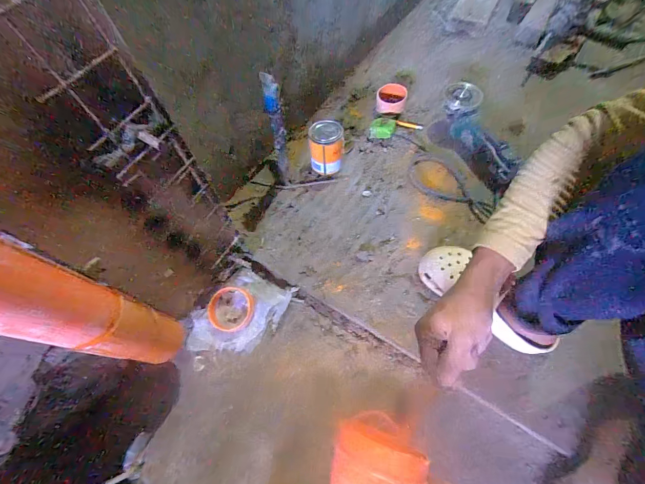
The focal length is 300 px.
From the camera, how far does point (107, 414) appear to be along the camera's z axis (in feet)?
2.021

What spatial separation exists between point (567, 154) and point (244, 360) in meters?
0.605

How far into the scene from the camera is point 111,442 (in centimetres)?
59.7

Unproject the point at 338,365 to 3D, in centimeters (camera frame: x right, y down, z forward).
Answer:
(3.2, 24.5, 58.9)

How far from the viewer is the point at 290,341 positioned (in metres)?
0.610

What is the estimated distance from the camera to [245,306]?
0.627 meters

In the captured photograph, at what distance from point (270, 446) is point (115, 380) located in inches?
14.85

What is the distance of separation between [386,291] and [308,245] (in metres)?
0.201

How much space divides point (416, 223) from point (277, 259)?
0.321 meters

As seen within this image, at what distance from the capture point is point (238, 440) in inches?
21.46

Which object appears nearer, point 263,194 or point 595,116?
point 595,116

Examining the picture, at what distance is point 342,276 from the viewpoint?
654 millimetres

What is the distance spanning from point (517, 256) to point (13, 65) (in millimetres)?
587

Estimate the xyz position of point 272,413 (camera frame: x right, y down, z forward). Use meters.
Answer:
(-0.093, 0.319, 0.554)

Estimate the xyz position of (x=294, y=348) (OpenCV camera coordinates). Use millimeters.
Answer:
(-58, 217, 606)

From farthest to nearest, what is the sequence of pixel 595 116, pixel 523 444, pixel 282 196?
1. pixel 282 196
2. pixel 523 444
3. pixel 595 116

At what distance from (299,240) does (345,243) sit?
0.107 meters

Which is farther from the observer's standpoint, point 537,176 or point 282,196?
point 282,196

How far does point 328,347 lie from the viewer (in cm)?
60.4

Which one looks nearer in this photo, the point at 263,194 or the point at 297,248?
the point at 297,248

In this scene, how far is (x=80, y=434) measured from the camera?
0.583 m

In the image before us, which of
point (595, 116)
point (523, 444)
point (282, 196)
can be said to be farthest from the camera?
point (282, 196)

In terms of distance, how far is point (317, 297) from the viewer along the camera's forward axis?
2.085ft
